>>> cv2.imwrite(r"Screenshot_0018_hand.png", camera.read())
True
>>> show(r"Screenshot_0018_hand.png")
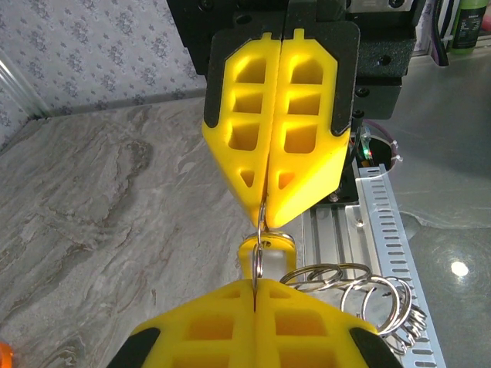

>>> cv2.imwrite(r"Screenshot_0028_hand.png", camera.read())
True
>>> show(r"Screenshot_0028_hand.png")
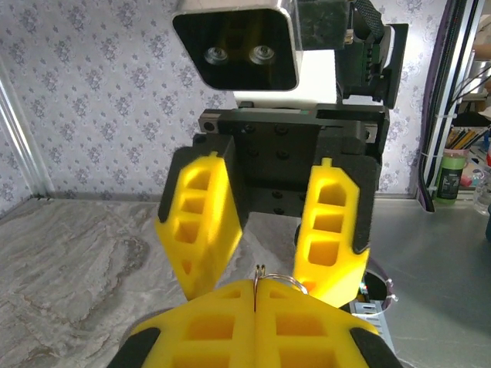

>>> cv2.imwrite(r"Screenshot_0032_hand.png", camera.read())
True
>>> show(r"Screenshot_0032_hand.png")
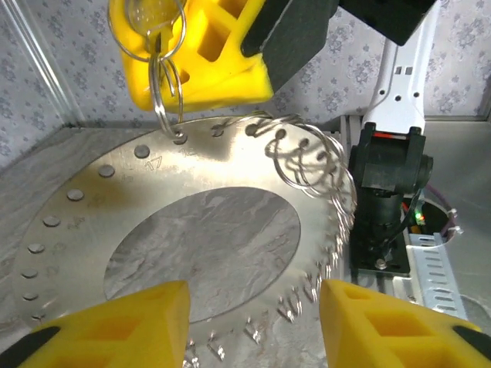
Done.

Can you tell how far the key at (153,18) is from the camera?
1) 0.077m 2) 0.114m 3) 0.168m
1
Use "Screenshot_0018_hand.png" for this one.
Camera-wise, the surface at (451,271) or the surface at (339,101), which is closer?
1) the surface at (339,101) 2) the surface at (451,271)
1
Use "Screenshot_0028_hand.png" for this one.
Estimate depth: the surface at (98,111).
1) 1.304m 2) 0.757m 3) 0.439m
2
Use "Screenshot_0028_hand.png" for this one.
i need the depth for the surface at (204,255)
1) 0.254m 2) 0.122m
2
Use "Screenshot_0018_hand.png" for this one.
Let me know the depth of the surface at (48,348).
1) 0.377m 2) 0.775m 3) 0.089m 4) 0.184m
1
